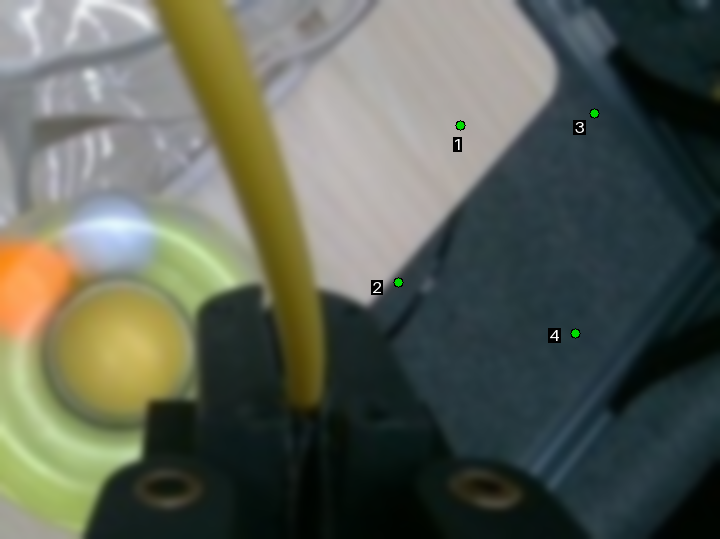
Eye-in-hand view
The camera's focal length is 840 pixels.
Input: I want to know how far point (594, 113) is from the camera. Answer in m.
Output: 1.44
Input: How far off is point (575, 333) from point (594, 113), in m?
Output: 0.35
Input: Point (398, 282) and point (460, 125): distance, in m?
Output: 0.72
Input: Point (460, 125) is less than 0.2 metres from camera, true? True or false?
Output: false
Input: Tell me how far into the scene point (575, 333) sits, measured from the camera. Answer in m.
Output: 1.40
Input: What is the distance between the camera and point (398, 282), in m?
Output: 1.26
